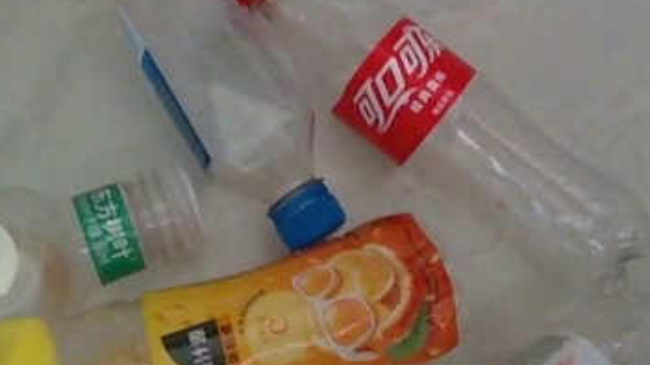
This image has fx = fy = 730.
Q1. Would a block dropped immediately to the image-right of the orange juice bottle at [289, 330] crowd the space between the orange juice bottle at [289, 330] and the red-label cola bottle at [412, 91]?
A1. yes

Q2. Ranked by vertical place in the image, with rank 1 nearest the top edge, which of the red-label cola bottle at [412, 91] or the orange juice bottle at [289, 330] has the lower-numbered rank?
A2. the red-label cola bottle

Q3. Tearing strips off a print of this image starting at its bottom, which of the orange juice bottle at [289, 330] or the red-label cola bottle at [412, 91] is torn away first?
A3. the orange juice bottle

